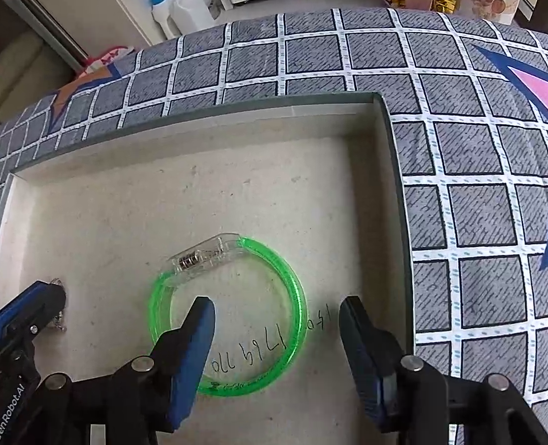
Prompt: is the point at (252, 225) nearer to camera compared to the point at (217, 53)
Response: Yes

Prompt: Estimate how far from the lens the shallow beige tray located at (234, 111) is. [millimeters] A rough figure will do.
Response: 148mm

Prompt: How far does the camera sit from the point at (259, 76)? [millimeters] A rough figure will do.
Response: 190mm

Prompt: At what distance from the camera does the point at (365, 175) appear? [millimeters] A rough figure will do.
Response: 151mm

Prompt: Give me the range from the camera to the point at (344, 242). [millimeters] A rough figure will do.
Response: 143mm

